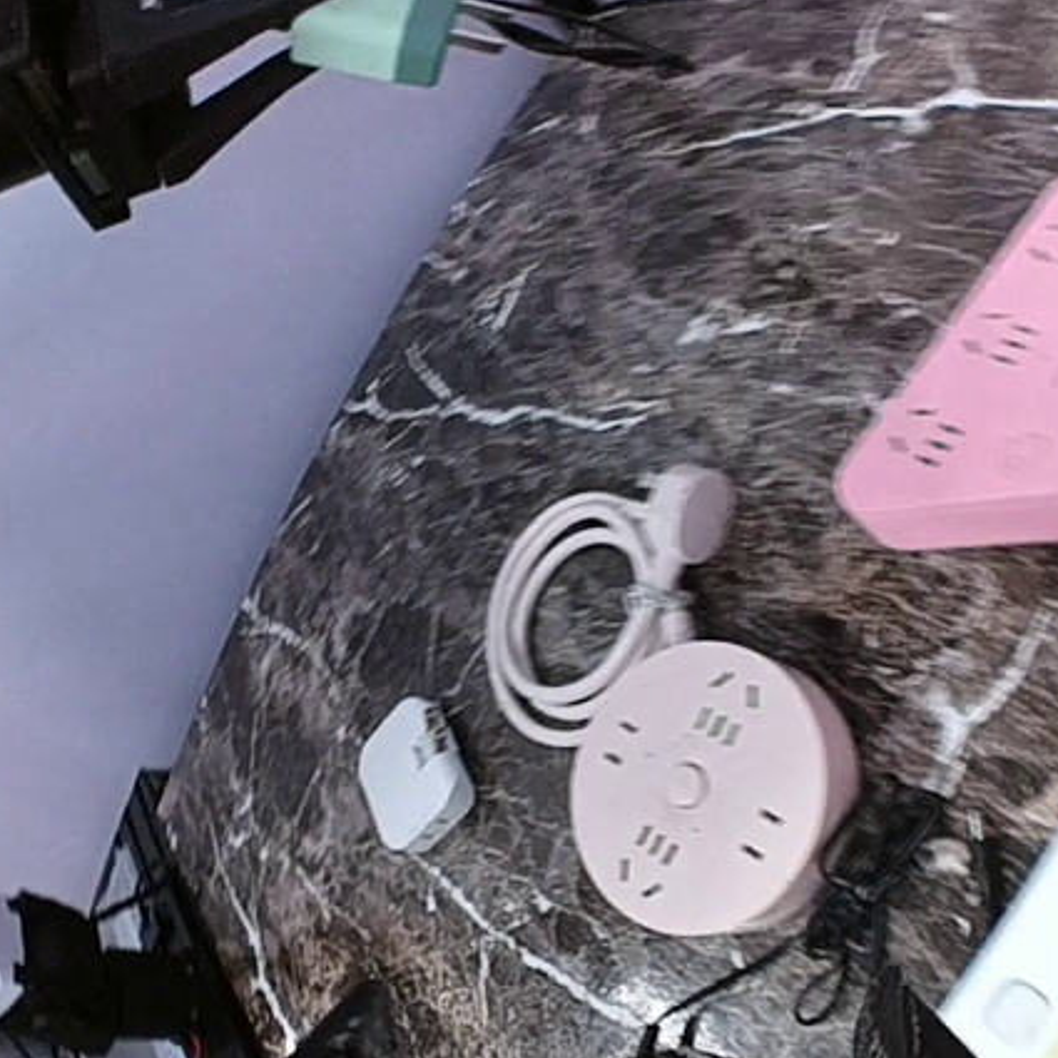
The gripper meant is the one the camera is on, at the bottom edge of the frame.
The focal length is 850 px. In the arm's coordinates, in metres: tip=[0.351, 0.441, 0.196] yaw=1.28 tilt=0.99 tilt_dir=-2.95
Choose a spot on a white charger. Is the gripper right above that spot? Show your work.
White charger: at (416, 785)
Going straight down, the gripper lands at: (974, 944)
Gap right in the image ≈ -0.243 m
Gap up in the image ≈ 0.075 m
Image right, in the arm's axes = (cos(yaw), sin(yaw)) = (cos(1.28), sin(1.28)) = (0.287, 0.958)
Image up, in the arm's axes = (-sin(yaw), cos(yaw)) = (-0.958, 0.287)
Move = gap right × image right + gap up × image up = -0.243 × (0.287, 0.958) + 0.075 × (-0.958, 0.287) = (-0.142, -0.211) m
Target = tip + move = (0.351, 0.441) + (-0.142, -0.211) = (0.209, 0.230) m
Distance to move = √((-0.142)² + (-0.211)²) = 0.254 m
Lined up (within 0.02 m)? 0.254 ≥ 0.02, so no
